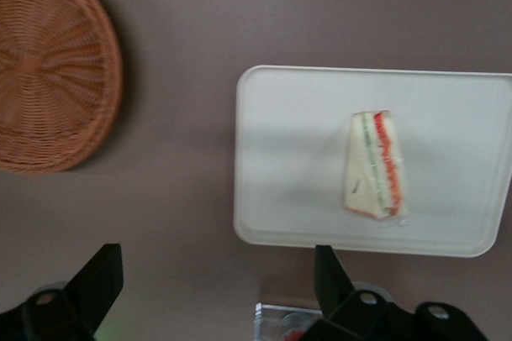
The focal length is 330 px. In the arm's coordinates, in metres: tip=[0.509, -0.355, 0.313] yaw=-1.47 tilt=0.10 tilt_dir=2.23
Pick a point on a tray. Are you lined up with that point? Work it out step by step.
Tray: at (453, 116)
Spot straight below the gripper: (254, 133)
Offset right in the picture: about 0.269 m
Offset up in the picture: about 0.024 m
Picture right, in the arm's axes = (cos(yaw), sin(yaw)) = (cos(-1.47), sin(-1.47)) = (0.101, -0.995)
Picture up, in the arm's axes = (-sin(yaw), cos(yaw)) = (0.995, 0.101)
Move = offset right * picture right + offset up * picture up = 0.269 * (0.101, -0.995) + 0.024 * (0.995, 0.101) = (0.051, -0.265) m
Target = tip + move = (0.509, -0.355) + (0.051, -0.265) = (0.560, -0.620) m
Length of the move = sqrt(0.051^2 + (-0.265)^2) = 0.270 m
Lined up (within 0.02 m)? 0.270 >= 0.02, so no
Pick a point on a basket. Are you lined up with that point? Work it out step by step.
Basket: at (47, 60)
Spot straight below the gripper: (254, 133)
Offset right in the picture: about -0.284 m
Offset up in the picture: about 0.104 m
Picture right, in the arm's axes = (cos(yaw), sin(yaw)) = (cos(-1.47), sin(-1.47)) = (0.101, -0.995)
Picture up, in the arm's axes = (-sin(yaw), cos(yaw)) = (0.995, 0.101)
Move = offset right * picture right + offset up * picture up = -0.284 * (0.101, -0.995) + 0.104 * (0.995, 0.101) = (0.075, 0.293) m
Target = tip + move = (0.509, -0.355) + (0.075, 0.293) = (0.584, -0.062) m
Length of the move = sqrt(0.075^2 + 0.293^2) = 0.302 m
Lined up (within 0.02 m)? 0.302 >= 0.02, so no
